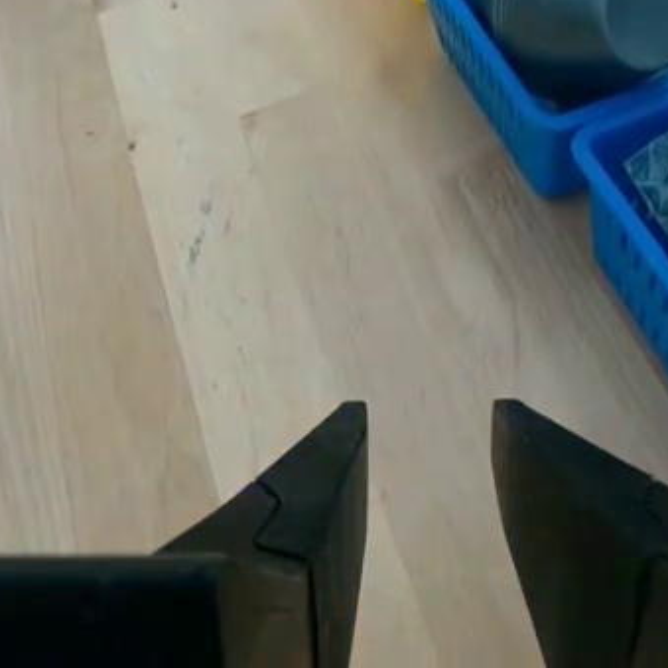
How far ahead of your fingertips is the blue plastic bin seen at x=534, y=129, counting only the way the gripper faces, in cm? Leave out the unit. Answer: 9.2
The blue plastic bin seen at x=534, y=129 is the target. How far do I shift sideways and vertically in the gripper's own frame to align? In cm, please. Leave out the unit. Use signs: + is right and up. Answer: +3.7, +4.2
